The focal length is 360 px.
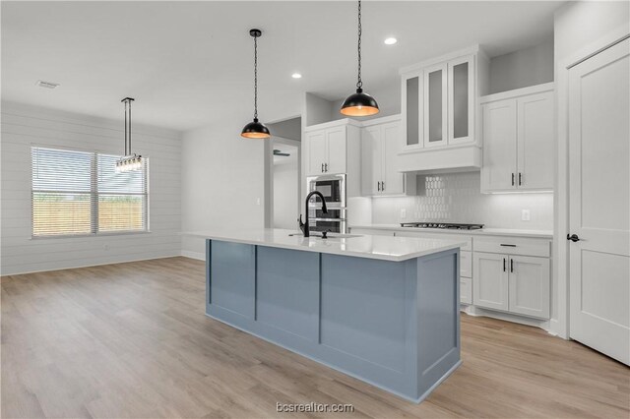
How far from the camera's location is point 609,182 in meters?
2.72

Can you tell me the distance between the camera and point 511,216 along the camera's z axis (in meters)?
4.06

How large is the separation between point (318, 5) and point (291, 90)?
7.62ft

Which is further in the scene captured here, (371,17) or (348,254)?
(371,17)

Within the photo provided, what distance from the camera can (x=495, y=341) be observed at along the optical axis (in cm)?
305

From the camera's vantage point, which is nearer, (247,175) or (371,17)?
(371,17)

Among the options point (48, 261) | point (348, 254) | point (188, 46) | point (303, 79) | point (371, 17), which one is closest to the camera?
point (348, 254)

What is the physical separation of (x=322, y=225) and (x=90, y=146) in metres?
4.89

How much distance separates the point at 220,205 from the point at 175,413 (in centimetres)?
567

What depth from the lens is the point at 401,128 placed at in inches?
175

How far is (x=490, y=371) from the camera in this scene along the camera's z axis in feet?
8.20

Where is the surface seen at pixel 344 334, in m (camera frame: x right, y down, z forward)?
(0.20, 0.87, 2.49)

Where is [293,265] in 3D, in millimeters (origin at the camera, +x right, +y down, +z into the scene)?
(-168, 441, 2842)

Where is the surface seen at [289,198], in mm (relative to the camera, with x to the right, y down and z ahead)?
(-641, -289, 9148)

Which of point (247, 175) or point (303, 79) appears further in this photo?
point (247, 175)

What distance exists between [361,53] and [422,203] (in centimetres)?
207

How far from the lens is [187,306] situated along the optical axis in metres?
4.11

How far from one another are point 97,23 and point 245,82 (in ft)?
6.36

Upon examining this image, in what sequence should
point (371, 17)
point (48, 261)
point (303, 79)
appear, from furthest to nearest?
point (48, 261)
point (303, 79)
point (371, 17)

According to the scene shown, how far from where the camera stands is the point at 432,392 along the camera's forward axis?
2203 millimetres

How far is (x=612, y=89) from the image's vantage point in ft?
8.87

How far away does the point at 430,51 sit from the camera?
3.99m

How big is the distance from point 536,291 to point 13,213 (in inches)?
299
